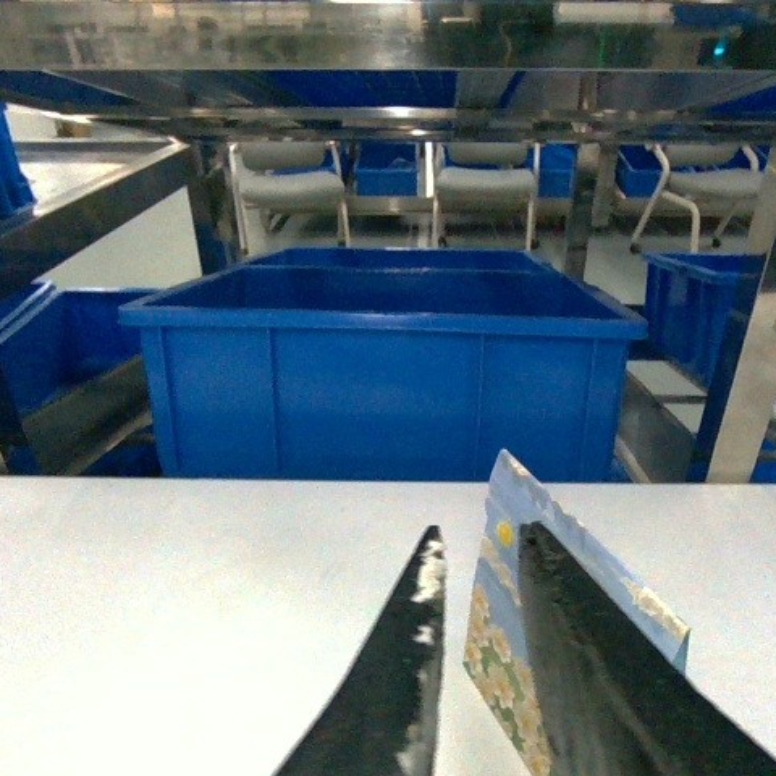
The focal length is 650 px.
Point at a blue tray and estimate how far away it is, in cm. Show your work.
Pixel: (306, 372)
Endpoints: (148, 369), (623, 379)
Span in pixels = sqrt((623 - 148)^2 + (379 - 369)^2) = 475 px
Physical span ≈ 43.9 cm
Depth = focal length * physical span / span in pixels = 650 * 43.9 / 475 = 60.1 cm
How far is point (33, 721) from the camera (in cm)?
36.5
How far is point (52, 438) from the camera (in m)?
0.710
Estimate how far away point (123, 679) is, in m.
0.389
